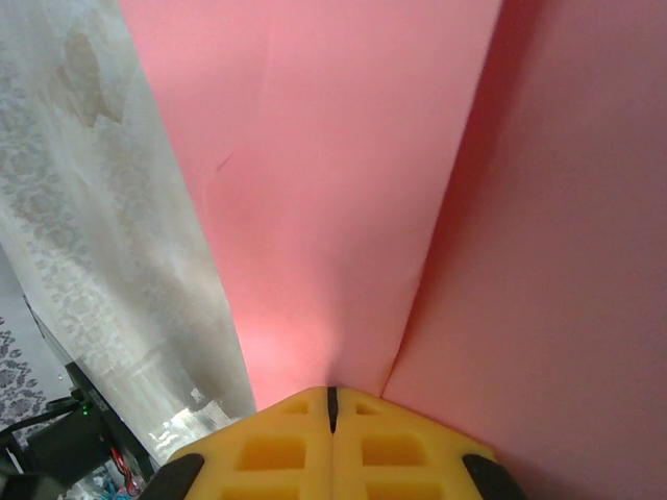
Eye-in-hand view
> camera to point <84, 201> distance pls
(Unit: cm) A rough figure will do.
18 centimetres
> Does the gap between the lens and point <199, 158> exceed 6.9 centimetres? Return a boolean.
true
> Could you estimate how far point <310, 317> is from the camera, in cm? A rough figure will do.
9 centimetres
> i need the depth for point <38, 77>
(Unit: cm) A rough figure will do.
16 centimetres
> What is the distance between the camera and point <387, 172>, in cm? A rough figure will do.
6 centimetres
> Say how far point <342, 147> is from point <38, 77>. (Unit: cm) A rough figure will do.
16 centimetres
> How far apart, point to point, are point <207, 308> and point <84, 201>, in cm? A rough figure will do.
10 centimetres
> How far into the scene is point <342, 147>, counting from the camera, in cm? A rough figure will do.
7 centimetres
